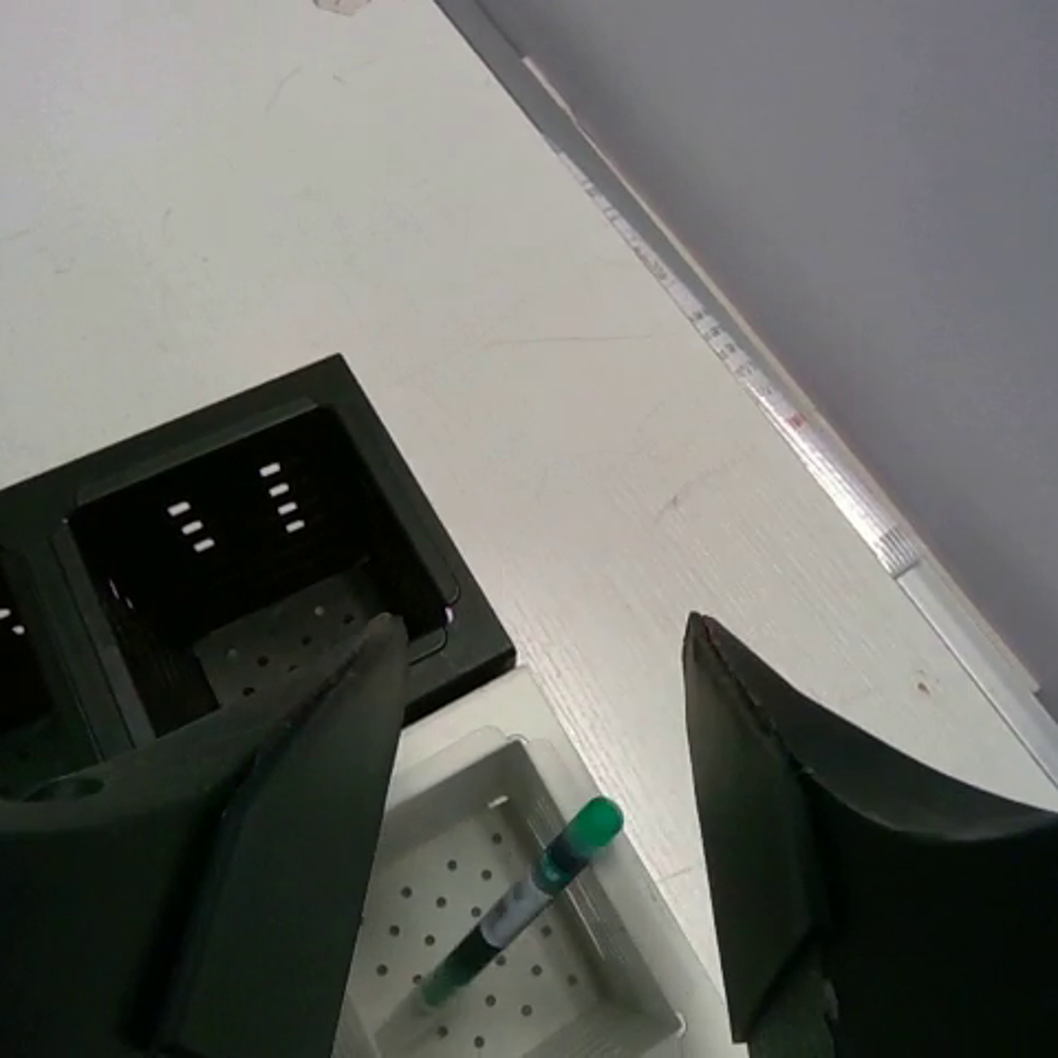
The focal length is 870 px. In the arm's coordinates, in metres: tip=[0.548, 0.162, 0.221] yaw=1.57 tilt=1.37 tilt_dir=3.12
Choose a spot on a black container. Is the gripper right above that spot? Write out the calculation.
Black container: at (38, 627)
Where the gripper would land: (521, 741)
Error right in the picture ≈ -0.121 m
Error up in the picture ≈ 0.025 m
Picture right, in the arm's axes = (cos(yaw), sin(yaw)) = (cos(1.57), sin(1.57)) = (0.001, 1.000)
Picture up, in the arm's axes = (-sin(yaw), cos(yaw)) = (-1.000, 0.001)
Move = error right · picture right + error up · picture up = -0.121 · (0.001, 1.000) + 0.025 · (-1.000, 0.001) = (-0.025, -0.121) m
Goal = tip + move = (0.548, 0.162) + (-0.025, -0.121) = (0.523, 0.041) m
Length of the move = √((-0.025)² + (-0.121)²) = 0.124 m
Lined up (within 0.02 m)? 0.124 ≥ 0.02, so no
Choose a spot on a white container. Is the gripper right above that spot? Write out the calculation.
White container: at (444, 827)
Where the gripper would land: (521, 741)
Error right in the picture ≈ -0.018 m
Error up in the picture ≈ -0.017 m
Picture right, in the arm's axes = (cos(yaw), sin(yaw)) = (cos(1.57), sin(1.57)) = (0.001, 1.000)
Picture up, in the arm's axes = (-sin(yaw), cos(yaw)) = (-1.000, 0.001)
Move = error right · picture right + error up · picture up = -0.018 · (0.001, 1.000) + (-0.017) · (-1.000, 0.001) = (0.017, -0.018) m
Goal = tip + move = (0.548, 0.162) + (0.017, -0.018) = (0.565, 0.144) m
Length of the move = √(0.017² + (-0.018)²) = 0.025 m
Lined up (within 0.02 m)? 0.025 ≥ 0.02, so no
